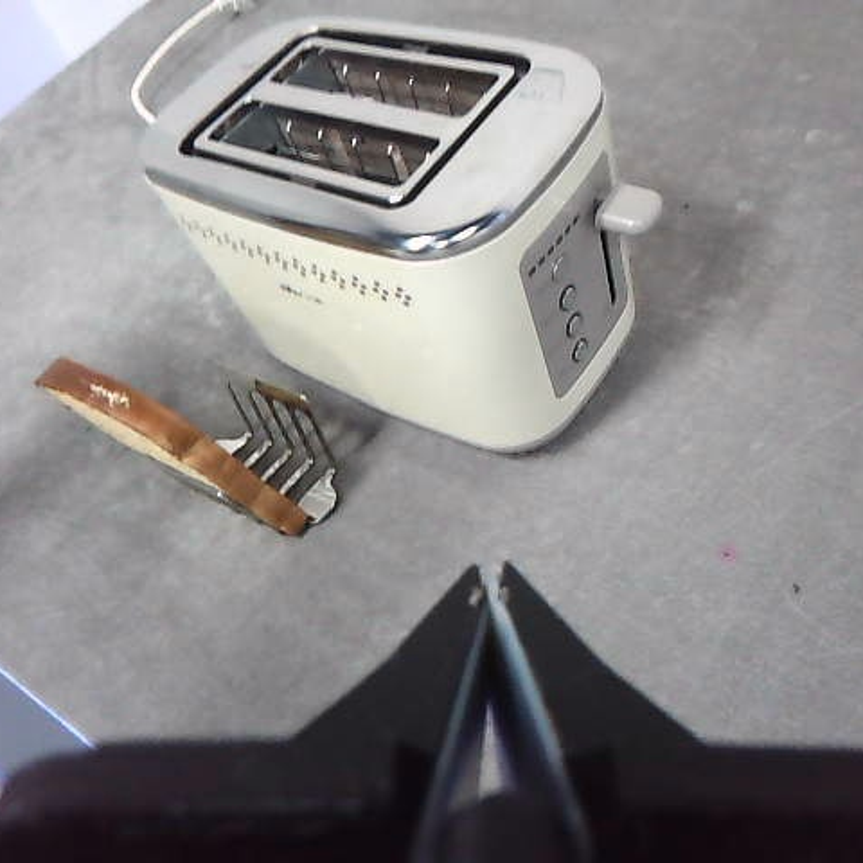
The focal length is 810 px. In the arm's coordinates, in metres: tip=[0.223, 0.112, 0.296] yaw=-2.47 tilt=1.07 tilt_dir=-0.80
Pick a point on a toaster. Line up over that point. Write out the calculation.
Toaster: at (423, 234)
Going straight down, the gripper lands: below the image
Offset right in the image ~ -0.048 m
Offset up in the image ~ 0.230 m
Image right, in the arm's axes = (cos(yaw), sin(yaw)) = (cos(-2.47), sin(-2.47)) = (-0.783, -0.622)
Image up, in the arm's axes = (-sin(yaw), cos(yaw)) = (0.622, -0.783)
Move = offset right * image right + offset up * image up = -0.048 * (-0.783, -0.622) + 0.230 * (0.622, -0.783) = (0.181, -0.150) m
Target = tip + move = (0.223, 0.112) + (0.181, -0.150) = (0.404, -0.038) m
Length of the move = sqrt(0.181**2 + (-0.150)**2) = 0.235 m
Lined up already (within 0.02 m)? 0.235 >= 0.02, so no
